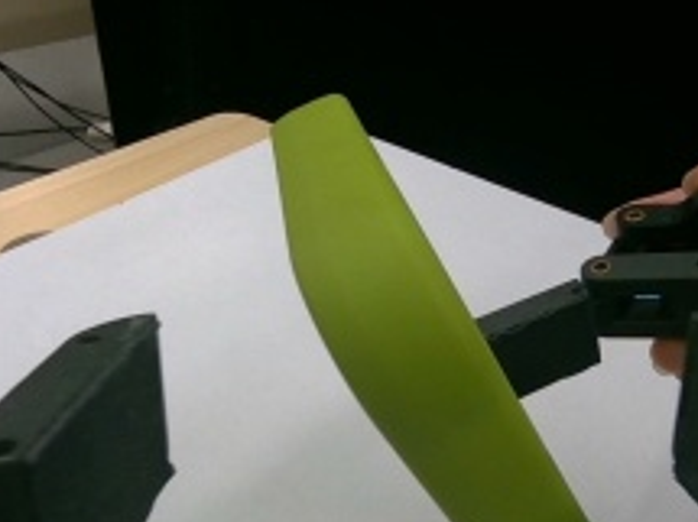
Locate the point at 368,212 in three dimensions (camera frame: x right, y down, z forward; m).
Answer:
(0.002, -0.005, 0.079)

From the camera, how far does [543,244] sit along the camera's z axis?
44.9 cm

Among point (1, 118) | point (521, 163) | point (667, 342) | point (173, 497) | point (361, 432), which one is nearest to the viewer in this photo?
point (667, 342)

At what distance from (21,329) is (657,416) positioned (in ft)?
1.011

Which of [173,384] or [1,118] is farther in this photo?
[1,118]

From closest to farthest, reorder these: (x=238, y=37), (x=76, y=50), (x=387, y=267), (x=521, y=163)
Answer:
(x=387, y=267), (x=521, y=163), (x=238, y=37), (x=76, y=50)

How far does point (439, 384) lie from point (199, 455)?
0.233 meters

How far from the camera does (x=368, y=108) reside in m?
1.300

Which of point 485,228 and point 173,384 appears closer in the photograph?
point 173,384

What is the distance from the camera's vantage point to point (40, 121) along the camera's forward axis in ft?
6.663

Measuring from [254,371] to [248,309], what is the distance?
0.156ft

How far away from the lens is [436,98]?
1204mm

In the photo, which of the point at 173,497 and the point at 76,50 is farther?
the point at 76,50

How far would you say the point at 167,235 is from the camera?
1.383 ft

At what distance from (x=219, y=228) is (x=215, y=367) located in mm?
125

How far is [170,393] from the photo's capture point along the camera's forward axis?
0.314 metres

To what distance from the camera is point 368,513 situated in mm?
268

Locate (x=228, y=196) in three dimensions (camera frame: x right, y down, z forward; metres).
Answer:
(-0.078, -0.042, 0.467)

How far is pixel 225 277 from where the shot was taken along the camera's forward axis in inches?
15.40

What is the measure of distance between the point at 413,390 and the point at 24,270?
1.171 ft

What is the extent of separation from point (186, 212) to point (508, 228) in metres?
0.207

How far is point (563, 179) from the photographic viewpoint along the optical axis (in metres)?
1.129

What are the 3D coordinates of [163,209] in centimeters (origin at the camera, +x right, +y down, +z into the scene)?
(-11.6, -3.2, 44.7)
